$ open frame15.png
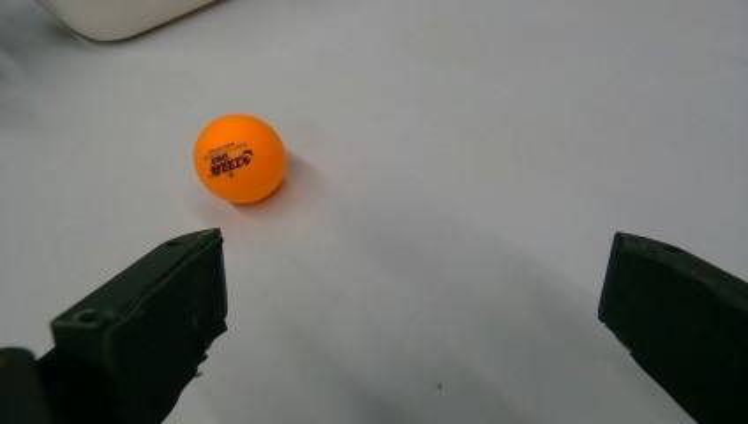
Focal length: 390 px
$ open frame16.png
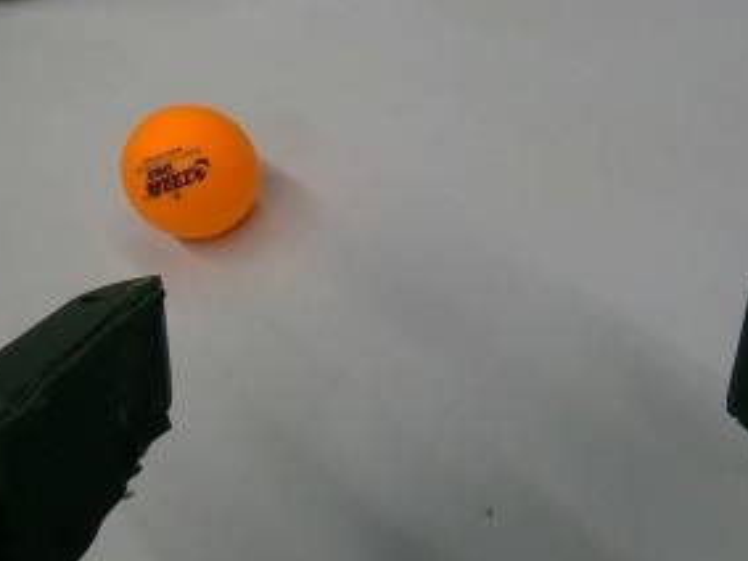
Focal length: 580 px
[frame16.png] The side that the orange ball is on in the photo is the left.
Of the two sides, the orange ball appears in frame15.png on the left.
